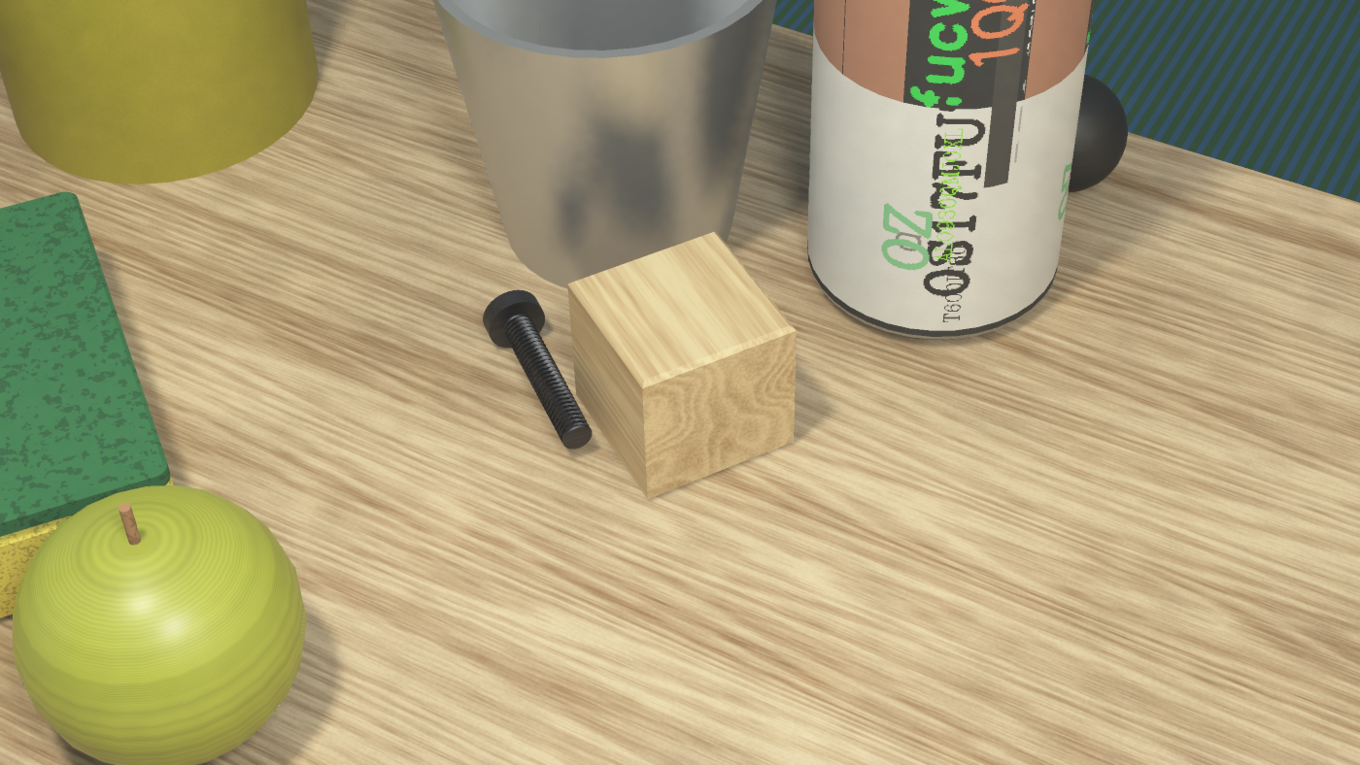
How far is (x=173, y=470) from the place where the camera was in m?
0.52

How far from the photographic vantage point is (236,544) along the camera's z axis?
440 mm

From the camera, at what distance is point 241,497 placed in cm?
51.7

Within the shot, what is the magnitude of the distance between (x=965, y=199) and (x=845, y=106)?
0.04m

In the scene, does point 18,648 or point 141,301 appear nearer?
point 18,648

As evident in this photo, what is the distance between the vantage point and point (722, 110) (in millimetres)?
525

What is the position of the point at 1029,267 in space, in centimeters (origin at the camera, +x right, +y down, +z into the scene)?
(8.8, -2.9, 53.8)

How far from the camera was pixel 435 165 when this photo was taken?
0.60 metres

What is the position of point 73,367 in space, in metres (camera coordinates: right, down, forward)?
(-0.143, -0.004, 0.503)

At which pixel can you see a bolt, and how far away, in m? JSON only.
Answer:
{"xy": [521, 333], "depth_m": 0.539}

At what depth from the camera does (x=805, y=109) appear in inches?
24.40

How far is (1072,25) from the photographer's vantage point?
0.49 m

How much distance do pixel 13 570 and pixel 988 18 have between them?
25.1 centimetres

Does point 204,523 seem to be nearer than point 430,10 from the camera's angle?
Yes

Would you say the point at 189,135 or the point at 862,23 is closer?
the point at 862,23

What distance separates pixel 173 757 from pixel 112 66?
0.707 feet

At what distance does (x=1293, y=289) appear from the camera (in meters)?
0.56

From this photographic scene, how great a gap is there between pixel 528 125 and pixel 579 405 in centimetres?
7.1
